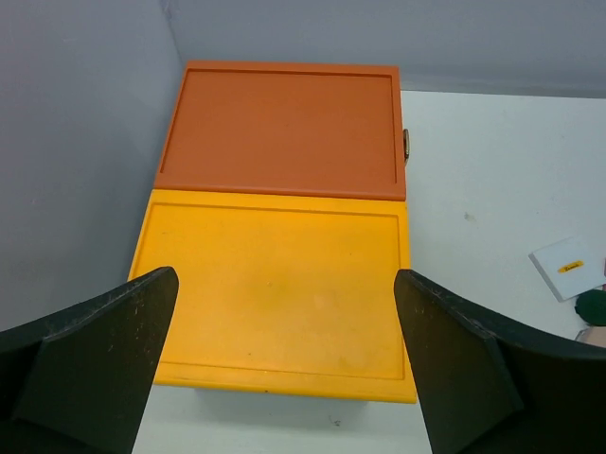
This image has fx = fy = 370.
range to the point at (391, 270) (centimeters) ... 30
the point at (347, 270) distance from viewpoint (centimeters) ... 30
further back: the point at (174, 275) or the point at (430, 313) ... point at (174, 275)
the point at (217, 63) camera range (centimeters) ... 40
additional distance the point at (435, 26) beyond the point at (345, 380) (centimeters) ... 35
